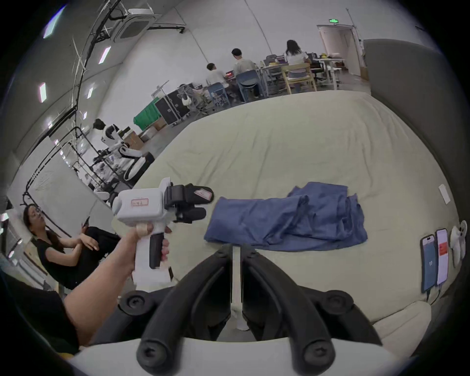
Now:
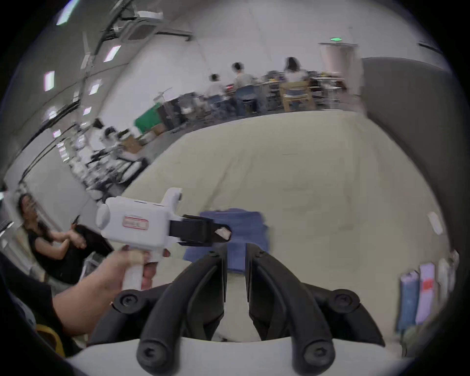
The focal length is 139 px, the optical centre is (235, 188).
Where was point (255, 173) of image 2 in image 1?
[275, 150]
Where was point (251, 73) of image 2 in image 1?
[250, 58]
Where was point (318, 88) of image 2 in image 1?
[319, 69]
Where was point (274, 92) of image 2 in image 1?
[274, 76]
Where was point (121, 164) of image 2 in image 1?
[125, 162]
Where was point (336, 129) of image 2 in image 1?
[346, 107]
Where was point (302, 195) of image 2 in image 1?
[327, 169]
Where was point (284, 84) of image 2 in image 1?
[286, 66]
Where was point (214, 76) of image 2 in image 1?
[210, 66]
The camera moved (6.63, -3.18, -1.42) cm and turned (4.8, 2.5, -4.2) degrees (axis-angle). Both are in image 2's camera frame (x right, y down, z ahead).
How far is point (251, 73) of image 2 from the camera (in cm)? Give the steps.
Same point in image 1: (250, 58)
Lens distortion: too large to triangulate
Estimated depth: about 418.7 cm
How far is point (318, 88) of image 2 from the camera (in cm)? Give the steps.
Same point in image 1: (319, 69)
Lens distortion: too large to triangulate
Estimated depth: about 283.7 cm
